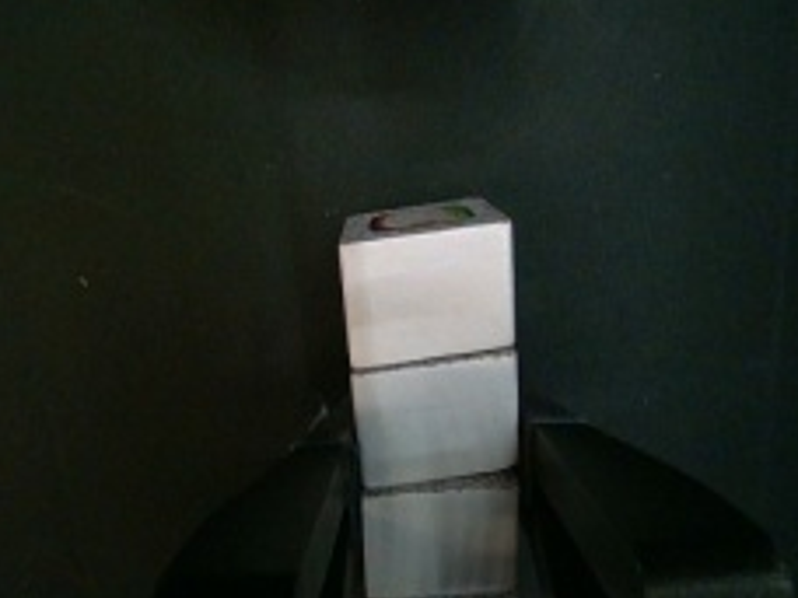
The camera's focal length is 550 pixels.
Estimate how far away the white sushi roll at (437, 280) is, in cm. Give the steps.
True span ≈ 3.6 cm
Edge pixels: (344, 294), (510, 271)
Span in the image = √((510 - 344)² + (294 - 271)²) = 168 px
Distance from the camera = focal length × true span / span in the image = 550 × 3.6 / 168 = 11.8 cm
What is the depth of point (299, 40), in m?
0.149
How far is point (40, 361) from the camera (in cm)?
15.8
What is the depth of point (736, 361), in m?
0.172
